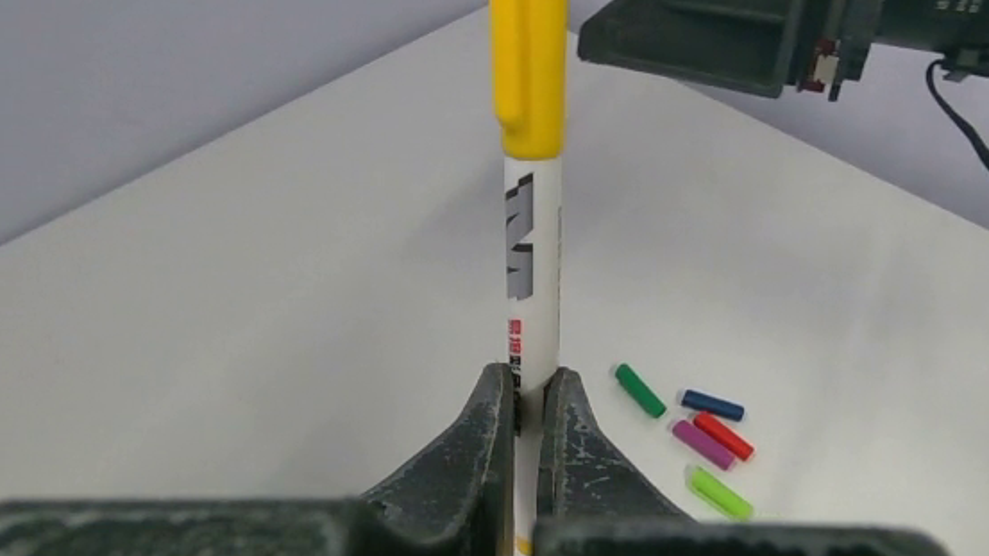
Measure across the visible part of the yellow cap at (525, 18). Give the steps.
Real span ≈ 1.2 cm
Edge pixels: (490, 18), (566, 18)
Span in pixels = 566 - 490 = 76 px
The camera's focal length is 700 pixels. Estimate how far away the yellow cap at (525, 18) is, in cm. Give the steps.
Distance from the camera = focal length * real span / span in pixels = 700 * 1.2 / 76 = 11.1 cm
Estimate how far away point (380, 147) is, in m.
0.601
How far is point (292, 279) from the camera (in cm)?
48.8
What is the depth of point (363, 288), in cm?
49.2
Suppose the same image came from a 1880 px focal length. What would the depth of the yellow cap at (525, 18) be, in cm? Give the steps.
Distance from the camera = focal length * real span / span in pixels = 1880 * 1.2 / 76 = 29.7 cm
